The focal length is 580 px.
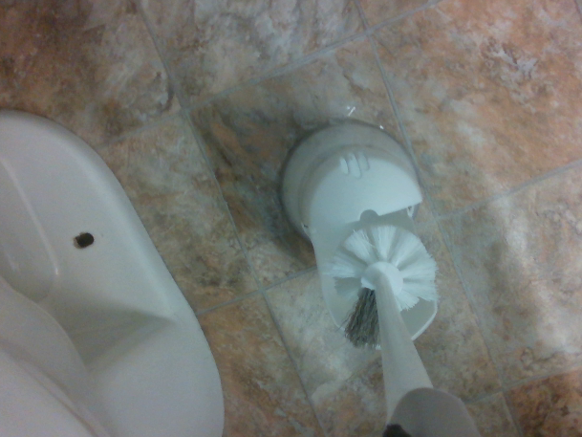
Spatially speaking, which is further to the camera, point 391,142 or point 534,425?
point 534,425

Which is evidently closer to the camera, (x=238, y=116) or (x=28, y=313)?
(x=28, y=313)

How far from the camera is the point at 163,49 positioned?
0.569m

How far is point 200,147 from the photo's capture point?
58.4 cm

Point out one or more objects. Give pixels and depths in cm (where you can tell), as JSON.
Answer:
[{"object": "floor", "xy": [485, 109], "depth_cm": 56.7}, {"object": "brush", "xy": [381, 280]}]

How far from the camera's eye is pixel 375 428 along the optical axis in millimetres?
625

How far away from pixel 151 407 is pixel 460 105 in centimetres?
39.7

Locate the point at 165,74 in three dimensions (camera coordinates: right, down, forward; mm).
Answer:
(-123, -142, 573)

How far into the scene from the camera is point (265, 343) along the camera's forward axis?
614 millimetres

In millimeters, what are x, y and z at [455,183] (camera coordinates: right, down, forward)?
(164, -35, 580)

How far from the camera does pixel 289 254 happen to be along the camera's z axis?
23.55 inches

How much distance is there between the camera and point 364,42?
561 millimetres

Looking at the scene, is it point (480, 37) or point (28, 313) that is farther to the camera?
point (480, 37)

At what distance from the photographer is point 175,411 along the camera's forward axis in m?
0.521

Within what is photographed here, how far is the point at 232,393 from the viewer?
2.049 feet

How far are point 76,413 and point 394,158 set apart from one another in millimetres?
271

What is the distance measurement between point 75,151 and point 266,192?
18.9 centimetres

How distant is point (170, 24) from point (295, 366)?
0.370 meters
